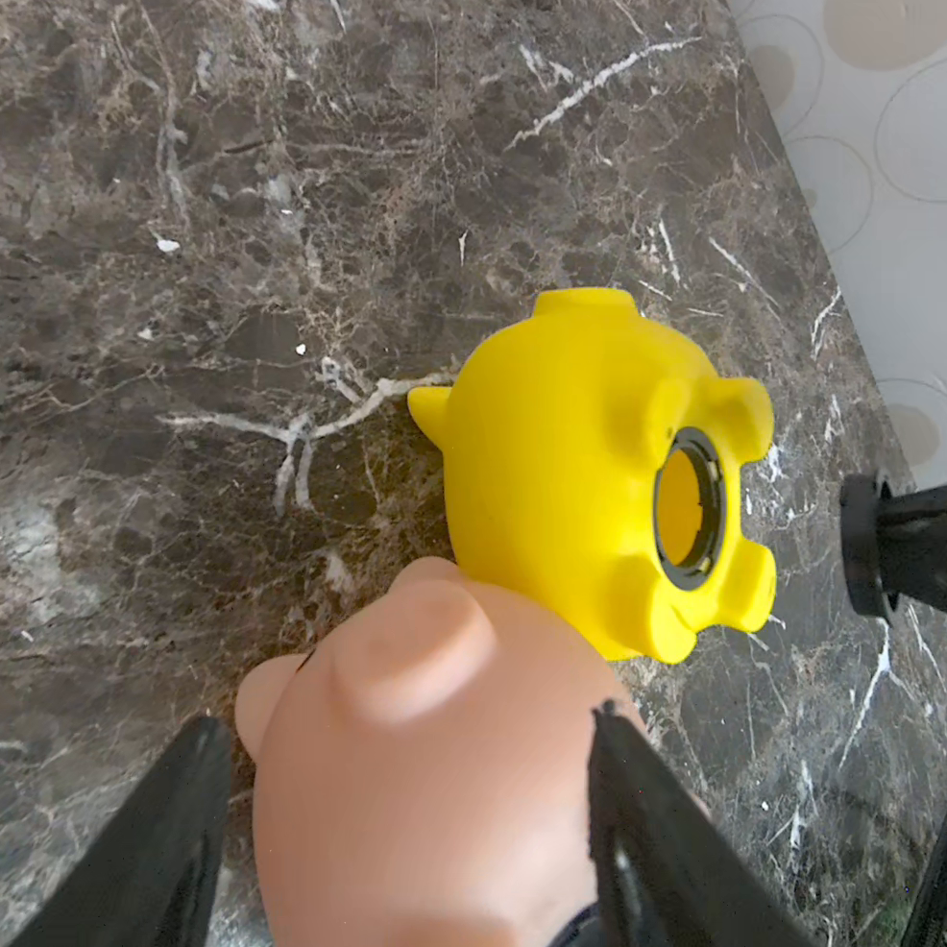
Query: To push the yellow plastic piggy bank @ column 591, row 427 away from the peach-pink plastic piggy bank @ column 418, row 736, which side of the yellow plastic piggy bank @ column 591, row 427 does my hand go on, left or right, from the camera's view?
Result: Left
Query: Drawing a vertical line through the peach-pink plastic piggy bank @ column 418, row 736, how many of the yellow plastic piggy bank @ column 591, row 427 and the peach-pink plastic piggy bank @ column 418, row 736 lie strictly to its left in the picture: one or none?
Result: None
